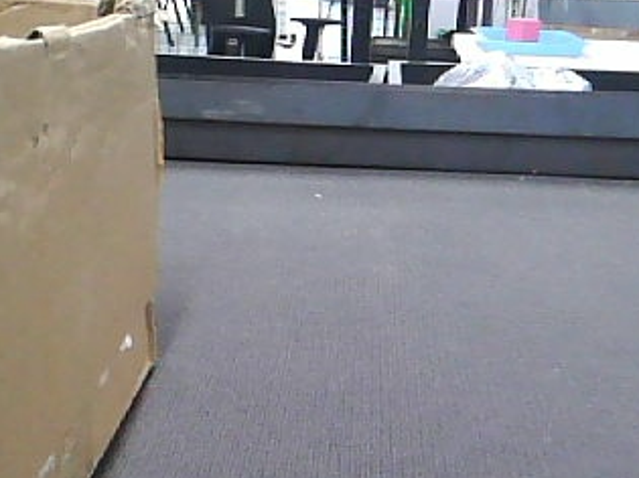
- which nearer the point at (238, 126) or the point at (209, 375): The point at (209, 375).
- true distance the point at (209, 375) to the point at (155, 389): 1.2 inches.
- depth at the point at (238, 197): 33.6 inches.
- viewer distance to the point at (155, 389): 20.0 inches.
